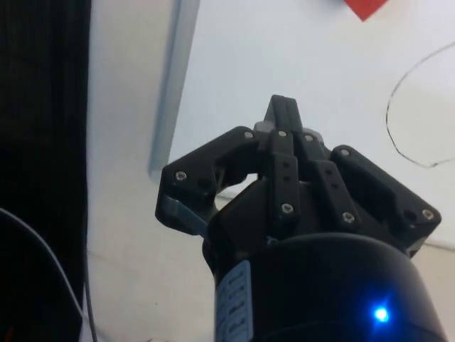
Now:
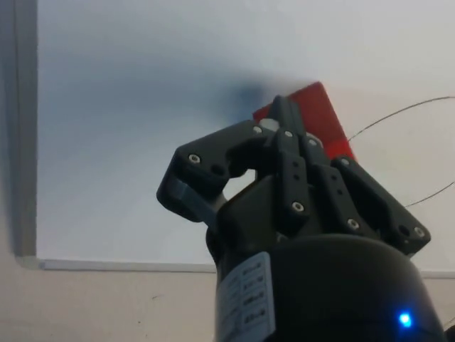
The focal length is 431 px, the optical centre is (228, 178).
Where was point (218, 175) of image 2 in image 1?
moved
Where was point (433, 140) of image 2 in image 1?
out of view
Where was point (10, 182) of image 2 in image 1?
[165, 93]
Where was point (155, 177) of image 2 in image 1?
[261, 99]
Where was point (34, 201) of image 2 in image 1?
[177, 113]
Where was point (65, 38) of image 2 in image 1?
out of view
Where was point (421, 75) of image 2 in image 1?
out of view
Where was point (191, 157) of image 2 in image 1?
moved
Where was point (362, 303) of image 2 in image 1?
on the gripper
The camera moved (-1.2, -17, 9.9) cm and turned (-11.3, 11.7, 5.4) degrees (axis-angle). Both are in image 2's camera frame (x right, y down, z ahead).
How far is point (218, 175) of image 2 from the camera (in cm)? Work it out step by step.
In image 1: it moved, so can't triangulate
Depth by eye ≈ 15.8 cm
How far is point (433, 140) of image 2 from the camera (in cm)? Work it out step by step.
In image 1: out of view, so can't triangulate
Depth by eye ≈ 33.9 cm
